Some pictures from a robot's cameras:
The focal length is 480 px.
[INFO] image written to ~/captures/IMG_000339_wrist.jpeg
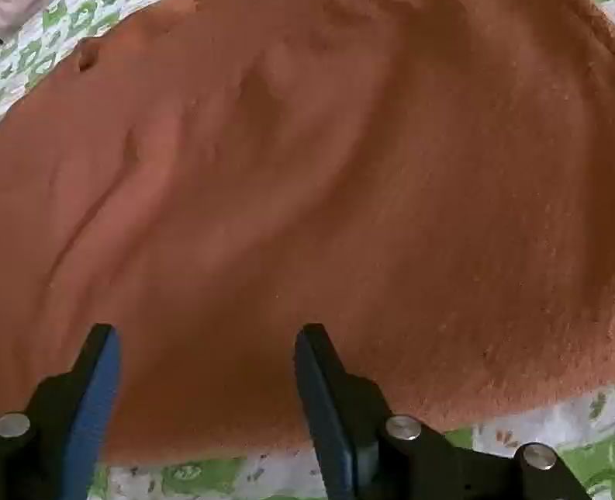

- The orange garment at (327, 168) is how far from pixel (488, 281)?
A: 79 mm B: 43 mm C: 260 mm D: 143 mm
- A
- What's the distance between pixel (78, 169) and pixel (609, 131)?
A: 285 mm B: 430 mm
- A
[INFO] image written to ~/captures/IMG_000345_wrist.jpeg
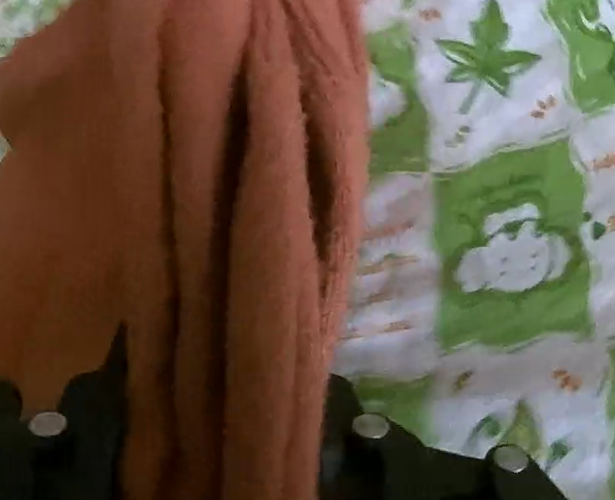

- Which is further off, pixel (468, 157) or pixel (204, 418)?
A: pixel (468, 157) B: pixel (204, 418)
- A
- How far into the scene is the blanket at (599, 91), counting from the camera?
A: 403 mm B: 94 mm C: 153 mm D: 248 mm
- B
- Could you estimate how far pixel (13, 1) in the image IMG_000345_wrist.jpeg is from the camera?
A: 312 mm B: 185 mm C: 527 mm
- A
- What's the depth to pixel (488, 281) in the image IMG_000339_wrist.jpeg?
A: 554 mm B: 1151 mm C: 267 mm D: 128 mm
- D
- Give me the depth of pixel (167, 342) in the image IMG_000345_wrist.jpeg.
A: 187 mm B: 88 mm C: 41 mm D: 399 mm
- B
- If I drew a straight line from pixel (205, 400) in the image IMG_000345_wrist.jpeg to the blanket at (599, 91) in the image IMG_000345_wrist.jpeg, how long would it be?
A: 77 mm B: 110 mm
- B
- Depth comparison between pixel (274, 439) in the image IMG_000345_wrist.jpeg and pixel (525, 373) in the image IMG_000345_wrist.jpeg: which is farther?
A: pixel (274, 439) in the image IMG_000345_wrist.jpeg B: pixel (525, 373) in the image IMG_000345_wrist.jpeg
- B
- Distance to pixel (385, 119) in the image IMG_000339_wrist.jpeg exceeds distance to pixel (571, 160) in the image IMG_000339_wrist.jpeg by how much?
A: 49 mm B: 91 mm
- A
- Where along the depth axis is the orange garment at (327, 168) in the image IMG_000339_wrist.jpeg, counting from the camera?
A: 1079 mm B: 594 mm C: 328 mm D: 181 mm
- D
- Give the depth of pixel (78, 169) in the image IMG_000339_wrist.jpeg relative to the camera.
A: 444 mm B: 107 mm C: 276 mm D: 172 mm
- C
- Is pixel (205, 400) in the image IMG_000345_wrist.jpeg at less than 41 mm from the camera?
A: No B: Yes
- A
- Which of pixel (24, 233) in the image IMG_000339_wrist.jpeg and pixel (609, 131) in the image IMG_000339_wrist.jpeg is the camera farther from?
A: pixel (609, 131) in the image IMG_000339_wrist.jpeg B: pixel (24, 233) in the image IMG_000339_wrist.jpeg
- B
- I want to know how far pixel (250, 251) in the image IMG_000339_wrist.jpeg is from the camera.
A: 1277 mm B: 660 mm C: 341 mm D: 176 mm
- D
